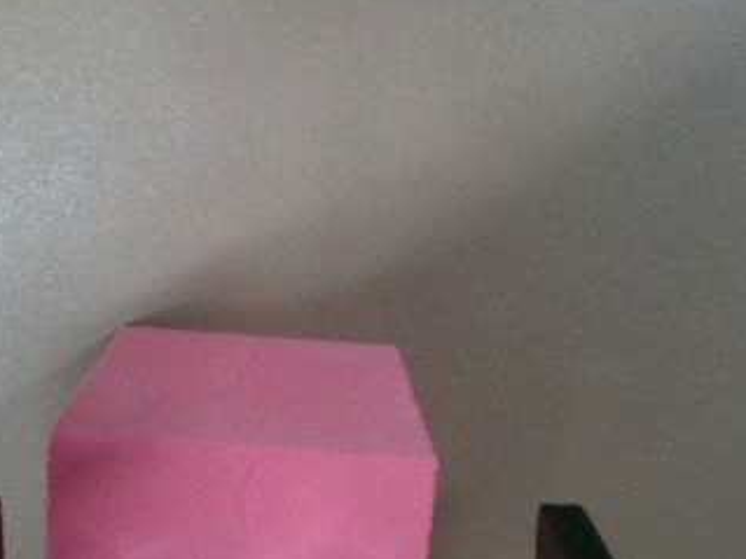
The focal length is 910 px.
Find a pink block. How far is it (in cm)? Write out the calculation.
Position in the image: (244, 480)
Edges: (50, 542), (427, 550)
Apparent size = √((427 − 50)² + (550 − 542)²) = 377 px
Physical size ≈ 5.8 cm
Distance = focal length × physical size / apparent size = 910 × 5.8 / 377 = 14.0 cm
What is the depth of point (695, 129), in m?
0.191
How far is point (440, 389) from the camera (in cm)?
19.9
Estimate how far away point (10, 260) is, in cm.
19.3
